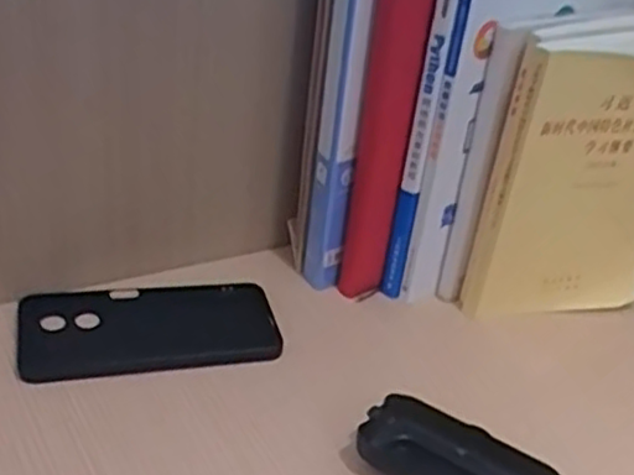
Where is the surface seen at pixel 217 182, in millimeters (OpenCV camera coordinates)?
(-72, -40, 581)

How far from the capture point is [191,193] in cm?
57.6

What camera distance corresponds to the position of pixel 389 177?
55.9cm

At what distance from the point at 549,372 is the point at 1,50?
1.349 feet

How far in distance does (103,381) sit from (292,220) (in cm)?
20.0

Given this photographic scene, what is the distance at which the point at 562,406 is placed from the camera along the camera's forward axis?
0.517 metres

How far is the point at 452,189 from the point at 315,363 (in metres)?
0.155

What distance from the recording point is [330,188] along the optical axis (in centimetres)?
55.1

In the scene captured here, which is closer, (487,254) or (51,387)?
(51,387)

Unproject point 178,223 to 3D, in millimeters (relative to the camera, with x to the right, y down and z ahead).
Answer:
(-101, -10, 584)

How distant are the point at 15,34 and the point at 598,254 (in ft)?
1.392

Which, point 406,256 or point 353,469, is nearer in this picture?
point 353,469

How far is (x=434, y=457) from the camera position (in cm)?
44.9

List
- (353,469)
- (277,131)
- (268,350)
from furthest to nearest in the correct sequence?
1. (277,131)
2. (268,350)
3. (353,469)

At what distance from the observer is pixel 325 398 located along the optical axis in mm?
492

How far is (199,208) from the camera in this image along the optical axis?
0.584 meters

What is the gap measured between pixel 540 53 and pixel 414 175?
11.2 cm

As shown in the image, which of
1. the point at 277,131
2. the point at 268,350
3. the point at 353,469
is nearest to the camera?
the point at 353,469

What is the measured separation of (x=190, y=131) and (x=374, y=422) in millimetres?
240

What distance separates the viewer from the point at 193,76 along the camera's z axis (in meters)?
0.535

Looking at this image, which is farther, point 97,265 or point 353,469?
point 97,265

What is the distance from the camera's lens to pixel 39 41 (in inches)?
19.69

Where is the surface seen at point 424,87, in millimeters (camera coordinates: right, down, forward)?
(69, -96, 518)
